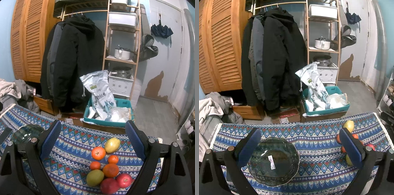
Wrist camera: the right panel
At what distance from the camera does the teal crate at (326, 103) appear, in cm?
about 68.4 centimetres
What distance is the patterned blue tablecloth at (315, 135) from the camera at, in cm?
about 45.7 centimetres
Measure how much further back the point at (312, 24) is relative to the point at (326, 117). [cm]
about 12.1 centimetres
Which is more close to camera, the point at (350, 110) or the point at (226, 104)?
the point at (226, 104)
The point at (352, 159) is how far from the camera, in cm?
about 6.4 centimetres
